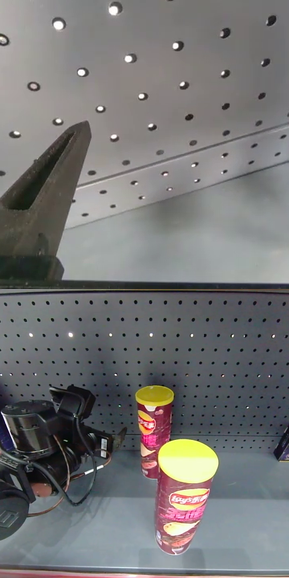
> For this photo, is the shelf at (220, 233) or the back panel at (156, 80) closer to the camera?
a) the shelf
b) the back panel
b) the back panel
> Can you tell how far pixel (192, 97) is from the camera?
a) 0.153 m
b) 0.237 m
a) 0.153 m
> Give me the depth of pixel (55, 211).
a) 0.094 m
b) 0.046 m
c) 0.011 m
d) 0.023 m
a) 0.094 m
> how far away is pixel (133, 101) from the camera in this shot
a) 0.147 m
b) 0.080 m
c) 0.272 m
a) 0.147 m
